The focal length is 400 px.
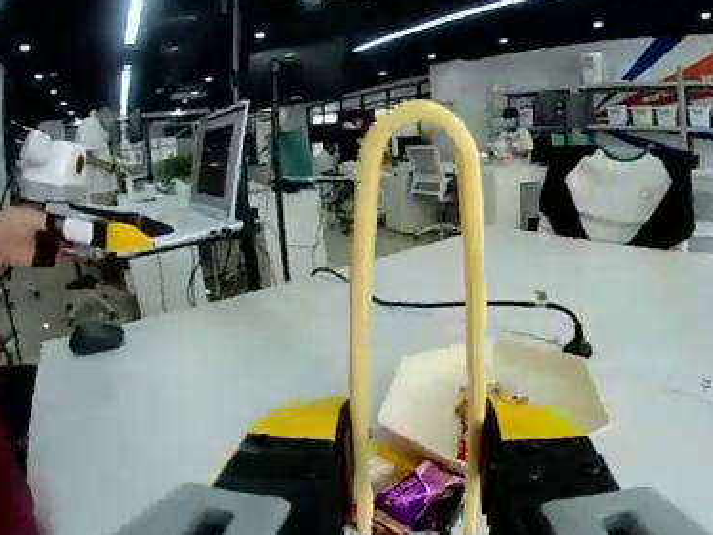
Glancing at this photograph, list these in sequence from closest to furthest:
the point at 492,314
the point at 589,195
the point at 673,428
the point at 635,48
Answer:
the point at 673,428 → the point at 492,314 → the point at 589,195 → the point at 635,48

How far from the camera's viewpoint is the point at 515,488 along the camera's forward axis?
0.064m

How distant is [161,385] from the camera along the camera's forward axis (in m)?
0.439

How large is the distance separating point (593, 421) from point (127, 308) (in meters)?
2.935

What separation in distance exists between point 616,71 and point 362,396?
5.575 m

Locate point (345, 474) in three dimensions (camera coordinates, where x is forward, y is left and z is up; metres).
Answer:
(0.086, 0.004, -0.049)

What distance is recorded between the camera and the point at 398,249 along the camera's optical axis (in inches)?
149.01

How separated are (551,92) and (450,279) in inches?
135.82

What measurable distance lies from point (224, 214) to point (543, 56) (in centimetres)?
550.3

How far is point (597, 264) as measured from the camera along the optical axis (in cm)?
73.5

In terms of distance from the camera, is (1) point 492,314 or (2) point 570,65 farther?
(2) point 570,65

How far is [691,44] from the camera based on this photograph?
2.939 meters

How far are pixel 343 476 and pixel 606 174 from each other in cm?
115.9

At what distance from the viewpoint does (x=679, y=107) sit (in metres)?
3.120

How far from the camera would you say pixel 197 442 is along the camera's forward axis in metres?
0.342

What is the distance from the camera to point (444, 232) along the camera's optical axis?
4.112 meters

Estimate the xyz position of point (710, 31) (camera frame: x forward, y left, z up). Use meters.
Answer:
(2.735, -4.129, 2.721)

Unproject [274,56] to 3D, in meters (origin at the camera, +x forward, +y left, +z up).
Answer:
(1.825, 0.452, 1.053)

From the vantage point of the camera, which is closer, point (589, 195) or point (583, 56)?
point (589, 195)

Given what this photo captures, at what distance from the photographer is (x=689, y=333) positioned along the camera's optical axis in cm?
40.4

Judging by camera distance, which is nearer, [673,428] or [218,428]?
[673,428]

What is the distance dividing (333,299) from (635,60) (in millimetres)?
5223

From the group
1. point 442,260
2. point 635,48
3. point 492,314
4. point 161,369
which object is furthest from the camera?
point 635,48
